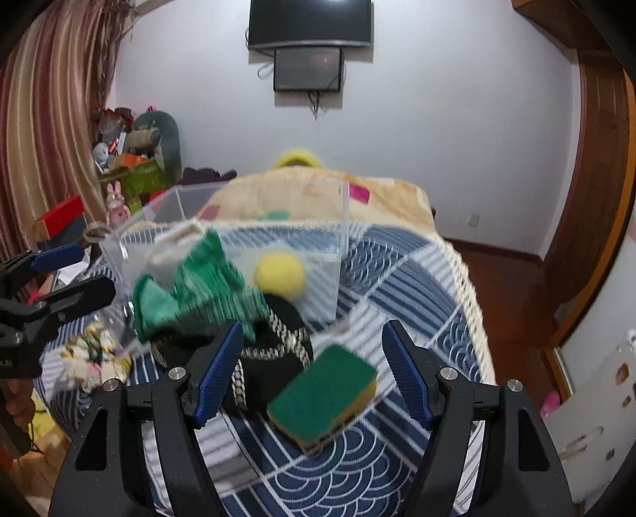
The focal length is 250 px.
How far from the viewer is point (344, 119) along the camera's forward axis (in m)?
1.281

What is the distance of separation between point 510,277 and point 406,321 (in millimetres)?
1821

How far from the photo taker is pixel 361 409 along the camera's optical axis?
14.0 cm

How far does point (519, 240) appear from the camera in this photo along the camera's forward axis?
57.91 inches

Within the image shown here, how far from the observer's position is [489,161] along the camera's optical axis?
121.5cm

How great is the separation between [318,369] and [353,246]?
0.177m

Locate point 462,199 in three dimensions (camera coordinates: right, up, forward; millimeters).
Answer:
(1043, 446, 1415)

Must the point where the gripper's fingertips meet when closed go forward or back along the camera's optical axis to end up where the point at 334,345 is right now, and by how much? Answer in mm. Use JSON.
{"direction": "forward", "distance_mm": 20}

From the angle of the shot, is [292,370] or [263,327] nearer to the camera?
[292,370]

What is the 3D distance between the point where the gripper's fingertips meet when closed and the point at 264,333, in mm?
55

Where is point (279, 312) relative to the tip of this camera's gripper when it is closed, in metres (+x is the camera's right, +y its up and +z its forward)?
(-0.024, 0.001, 0.049)

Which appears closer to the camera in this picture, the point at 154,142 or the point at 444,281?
the point at 444,281

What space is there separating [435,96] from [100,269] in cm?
168.0

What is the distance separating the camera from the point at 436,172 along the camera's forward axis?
135.7cm

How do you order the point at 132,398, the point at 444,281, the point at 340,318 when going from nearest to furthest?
the point at 132,398, the point at 340,318, the point at 444,281

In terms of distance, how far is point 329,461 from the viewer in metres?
0.114

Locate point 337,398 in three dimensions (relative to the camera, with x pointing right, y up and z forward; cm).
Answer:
(1.5, -7.5, 12.2)

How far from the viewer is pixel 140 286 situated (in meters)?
0.154

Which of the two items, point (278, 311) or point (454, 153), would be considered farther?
point (454, 153)

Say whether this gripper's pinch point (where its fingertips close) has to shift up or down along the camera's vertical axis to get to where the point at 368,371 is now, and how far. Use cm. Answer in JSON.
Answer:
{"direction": "down", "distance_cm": 2.8}

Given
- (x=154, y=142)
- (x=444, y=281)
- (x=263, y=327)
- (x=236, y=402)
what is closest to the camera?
(x=236, y=402)

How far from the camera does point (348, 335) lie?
19.0 cm

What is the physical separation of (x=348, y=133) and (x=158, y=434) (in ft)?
5.098

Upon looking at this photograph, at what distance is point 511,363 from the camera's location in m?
0.832

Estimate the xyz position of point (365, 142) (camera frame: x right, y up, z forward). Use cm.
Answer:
(33.4, 73.8, 134.2)

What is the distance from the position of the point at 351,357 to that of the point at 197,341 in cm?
10.4

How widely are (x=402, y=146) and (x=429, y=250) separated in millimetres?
1337
